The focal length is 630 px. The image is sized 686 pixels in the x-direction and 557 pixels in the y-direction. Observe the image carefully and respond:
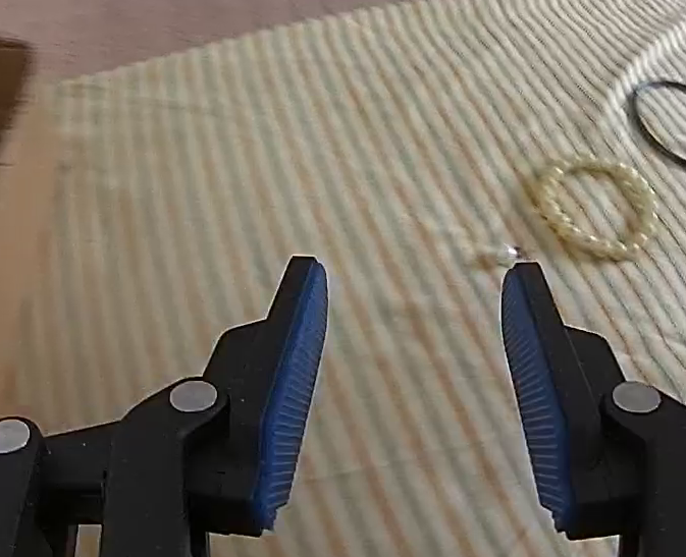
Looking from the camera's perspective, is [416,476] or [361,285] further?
[361,285]

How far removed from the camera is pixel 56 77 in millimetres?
285

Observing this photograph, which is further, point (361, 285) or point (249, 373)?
point (361, 285)

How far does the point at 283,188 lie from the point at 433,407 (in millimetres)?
110

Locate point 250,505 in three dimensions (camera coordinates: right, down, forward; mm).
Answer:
(-11, 28, 72)

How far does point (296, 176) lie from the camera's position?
0.267m

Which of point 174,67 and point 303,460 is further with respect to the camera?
point 174,67

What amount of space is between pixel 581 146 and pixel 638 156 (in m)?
0.033

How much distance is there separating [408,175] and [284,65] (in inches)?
3.50

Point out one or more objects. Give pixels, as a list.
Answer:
- bracelet (593, 196)

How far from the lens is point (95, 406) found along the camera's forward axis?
20.6 cm

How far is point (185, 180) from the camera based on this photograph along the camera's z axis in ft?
0.850

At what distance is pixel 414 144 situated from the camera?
28.2 cm

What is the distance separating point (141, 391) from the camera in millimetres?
211

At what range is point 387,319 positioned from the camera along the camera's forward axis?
0.235 metres

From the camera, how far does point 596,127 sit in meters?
0.296

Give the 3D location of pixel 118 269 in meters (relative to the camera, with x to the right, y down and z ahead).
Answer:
(-0.087, 0.000, 0.235)

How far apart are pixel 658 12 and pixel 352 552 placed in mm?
383
